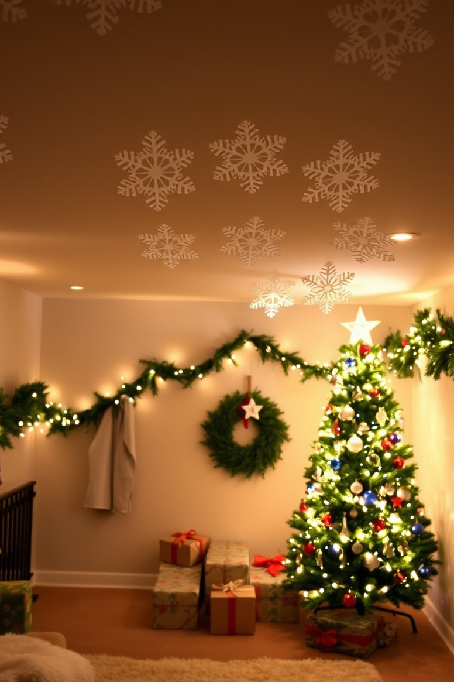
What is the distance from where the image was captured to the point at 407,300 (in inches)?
239

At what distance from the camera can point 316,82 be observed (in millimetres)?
1544

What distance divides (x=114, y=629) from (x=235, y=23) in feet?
15.8

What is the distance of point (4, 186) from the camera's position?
254 cm

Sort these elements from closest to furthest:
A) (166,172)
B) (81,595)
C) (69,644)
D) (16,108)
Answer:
(16,108), (166,172), (69,644), (81,595)

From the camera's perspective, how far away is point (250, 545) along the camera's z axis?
251 inches

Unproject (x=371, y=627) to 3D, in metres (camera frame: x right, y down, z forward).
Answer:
(0.95, 1.88, 4.76)

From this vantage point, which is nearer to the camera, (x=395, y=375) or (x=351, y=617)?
(x=351, y=617)

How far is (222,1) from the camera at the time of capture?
1.22 metres

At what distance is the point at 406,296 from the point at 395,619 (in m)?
2.46

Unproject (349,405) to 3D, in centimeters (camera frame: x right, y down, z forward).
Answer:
(89, 47, 525)

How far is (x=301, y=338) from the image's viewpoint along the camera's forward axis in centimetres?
647

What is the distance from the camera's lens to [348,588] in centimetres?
497

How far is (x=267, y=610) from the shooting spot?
548cm

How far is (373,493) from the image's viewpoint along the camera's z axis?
5049mm

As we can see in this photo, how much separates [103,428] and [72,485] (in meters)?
0.60

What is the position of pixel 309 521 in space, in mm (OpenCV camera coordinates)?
(604, 1313, 5266)

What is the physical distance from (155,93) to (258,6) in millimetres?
468

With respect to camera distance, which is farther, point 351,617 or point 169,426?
point 169,426

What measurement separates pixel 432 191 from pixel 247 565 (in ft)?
12.8

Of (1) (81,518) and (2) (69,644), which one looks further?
(1) (81,518)

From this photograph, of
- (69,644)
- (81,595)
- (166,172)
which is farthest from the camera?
(81,595)

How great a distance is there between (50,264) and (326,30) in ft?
11.0
